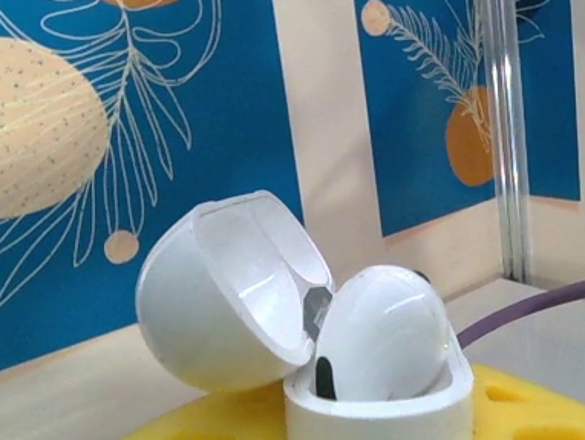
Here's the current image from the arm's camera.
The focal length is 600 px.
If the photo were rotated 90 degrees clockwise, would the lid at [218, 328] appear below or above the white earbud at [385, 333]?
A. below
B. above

B

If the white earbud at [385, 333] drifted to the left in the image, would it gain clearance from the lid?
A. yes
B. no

B

